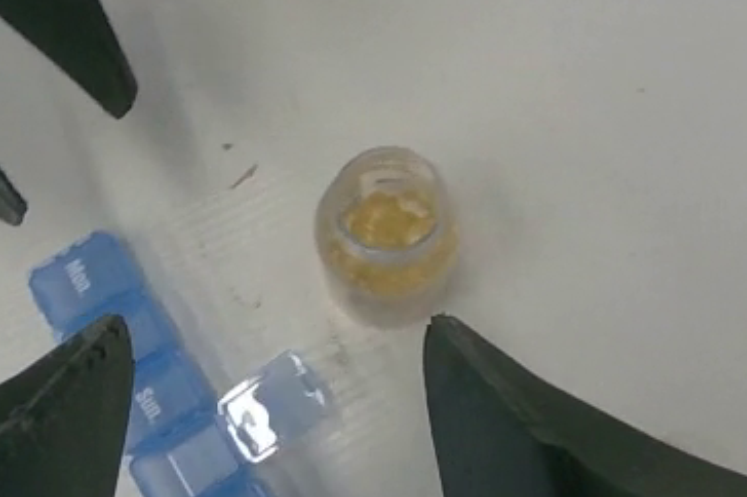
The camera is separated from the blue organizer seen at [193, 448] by 304 millimetres.
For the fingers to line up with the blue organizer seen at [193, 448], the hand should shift 34 millimetres to the left.
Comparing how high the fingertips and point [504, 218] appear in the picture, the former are lower.
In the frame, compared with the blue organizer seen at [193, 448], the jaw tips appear higher.
